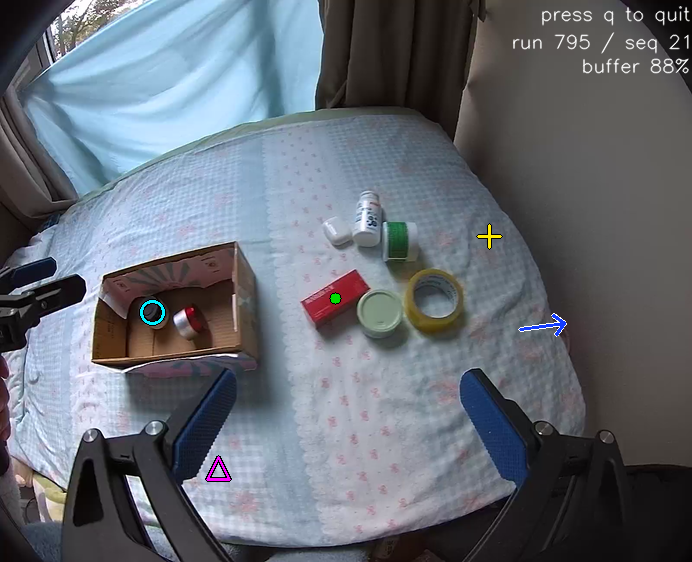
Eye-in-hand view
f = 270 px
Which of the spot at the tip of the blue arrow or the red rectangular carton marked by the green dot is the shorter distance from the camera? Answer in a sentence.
The red rectangular carton marked by the green dot is closer to the camera.
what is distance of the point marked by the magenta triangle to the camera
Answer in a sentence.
It's about 31.2 cm away.
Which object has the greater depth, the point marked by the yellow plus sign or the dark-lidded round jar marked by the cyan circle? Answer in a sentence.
The point marked by the yellow plus sign is the more distant one.
